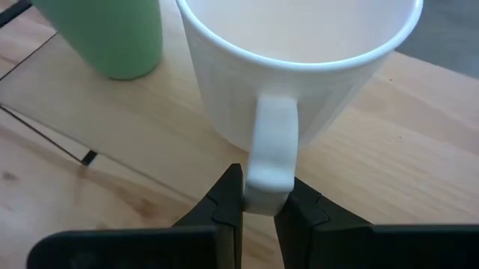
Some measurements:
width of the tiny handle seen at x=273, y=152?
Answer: The estimated width of the tiny handle seen at x=273, y=152 is 1.4 cm.
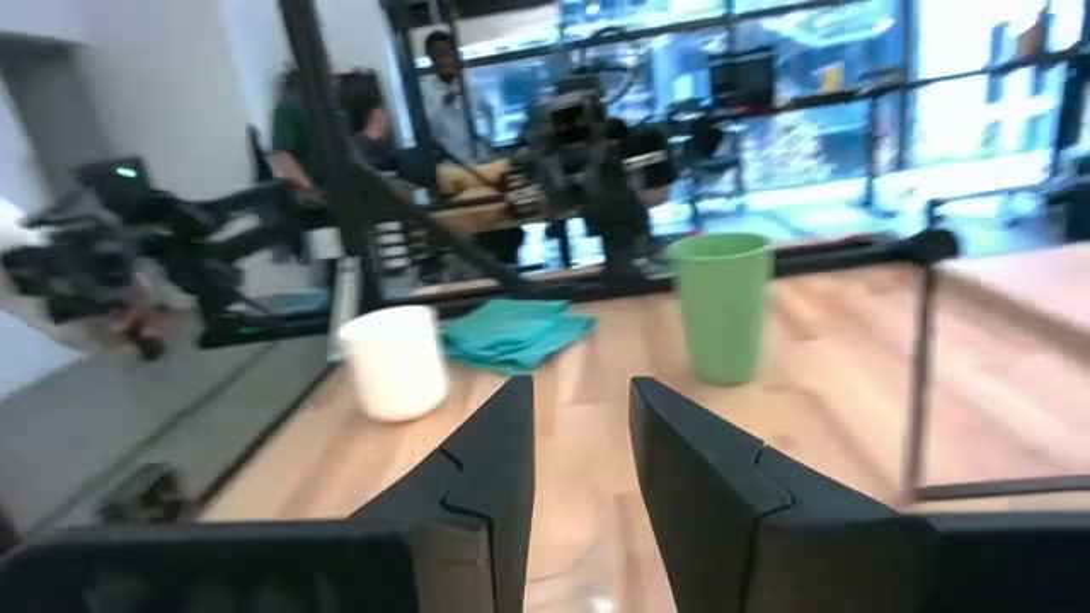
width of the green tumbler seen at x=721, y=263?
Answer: The estimated width of the green tumbler seen at x=721, y=263 is 6.8 cm.
